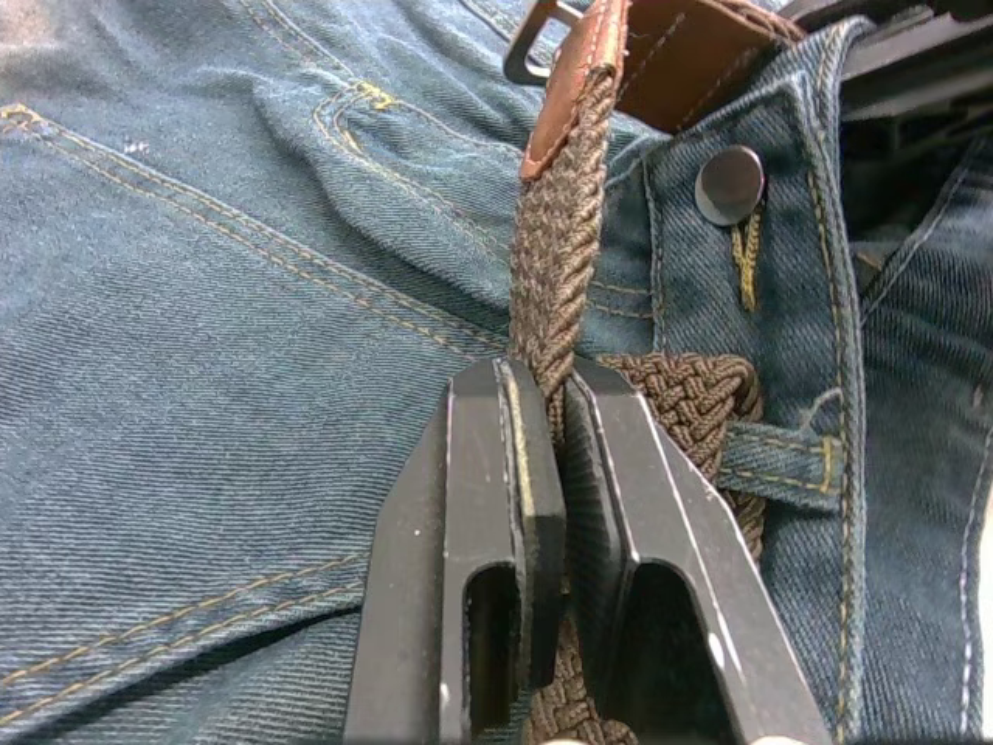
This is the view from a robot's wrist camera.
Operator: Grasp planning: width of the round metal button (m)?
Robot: approx. 0.016 meters
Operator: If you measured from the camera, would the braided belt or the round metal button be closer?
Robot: the braided belt
